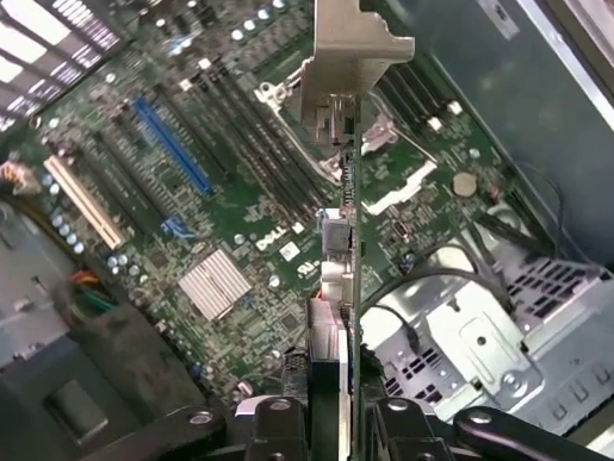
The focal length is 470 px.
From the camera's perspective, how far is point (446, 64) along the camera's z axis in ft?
1.21

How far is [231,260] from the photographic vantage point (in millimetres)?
379

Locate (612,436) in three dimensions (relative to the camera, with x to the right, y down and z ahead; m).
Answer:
(0.161, 0.109, 0.244)

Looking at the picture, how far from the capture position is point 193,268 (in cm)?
38.0

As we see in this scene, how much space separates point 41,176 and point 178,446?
0.35m

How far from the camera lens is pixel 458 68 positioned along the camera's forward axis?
354 mm

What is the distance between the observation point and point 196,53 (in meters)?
0.38

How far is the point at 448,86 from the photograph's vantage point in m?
0.38

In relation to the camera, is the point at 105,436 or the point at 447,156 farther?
the point at 447,156

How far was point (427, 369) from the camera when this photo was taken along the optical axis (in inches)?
14.40

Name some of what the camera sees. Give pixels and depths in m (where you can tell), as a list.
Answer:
- gpu [340, 234]
- motherboard [252, 229]: 0.381 m

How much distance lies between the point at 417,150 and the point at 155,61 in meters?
0.22

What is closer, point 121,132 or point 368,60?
point 368,60

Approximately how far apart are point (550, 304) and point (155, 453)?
0.31m

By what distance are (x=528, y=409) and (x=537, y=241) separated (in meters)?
0.15

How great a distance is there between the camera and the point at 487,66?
317 millimetres

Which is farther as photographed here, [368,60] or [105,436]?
[105,436]

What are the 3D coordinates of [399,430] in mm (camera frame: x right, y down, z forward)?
(19, 41, 95)
